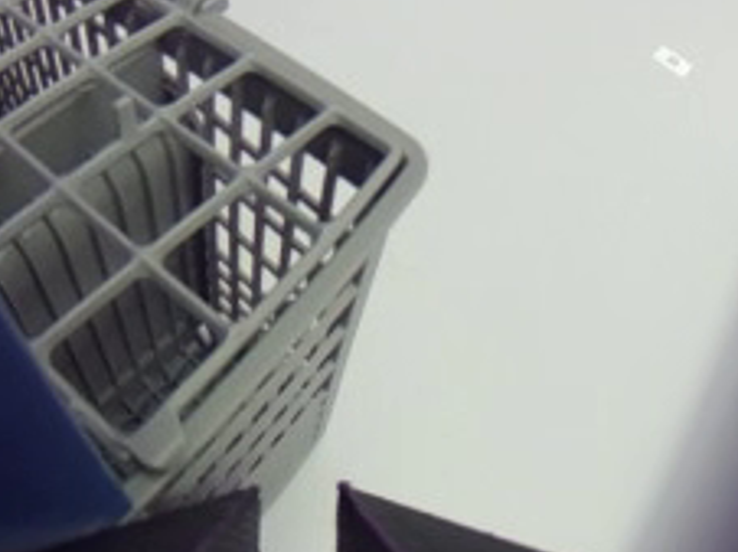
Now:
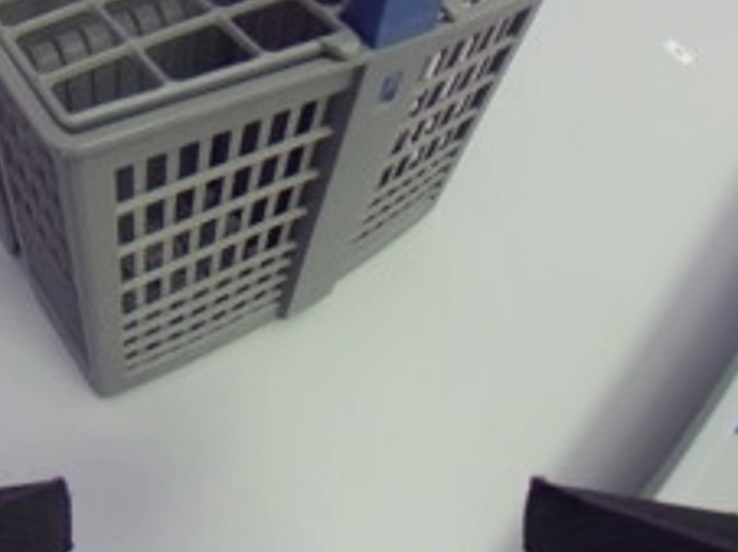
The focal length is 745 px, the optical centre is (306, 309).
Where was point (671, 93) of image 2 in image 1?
[674, 122]
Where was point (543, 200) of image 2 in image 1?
[520, 327]
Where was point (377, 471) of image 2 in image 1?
out of view
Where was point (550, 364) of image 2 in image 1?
out of view
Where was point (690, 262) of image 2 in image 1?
[714, 369]
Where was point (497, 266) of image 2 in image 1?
[462, 440]
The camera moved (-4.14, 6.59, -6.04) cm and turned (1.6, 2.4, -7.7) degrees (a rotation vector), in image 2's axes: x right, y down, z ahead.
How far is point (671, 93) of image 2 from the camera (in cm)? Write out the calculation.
In image 1: (674, 122)
Lens distortion: too large to triangulate
Estimated depth ≈ 35.9 cm
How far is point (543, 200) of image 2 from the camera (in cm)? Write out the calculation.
In image 1: (520, 327)
Lens distortion: too large to triangulate
Estimated depth ≈ 29.5 cm
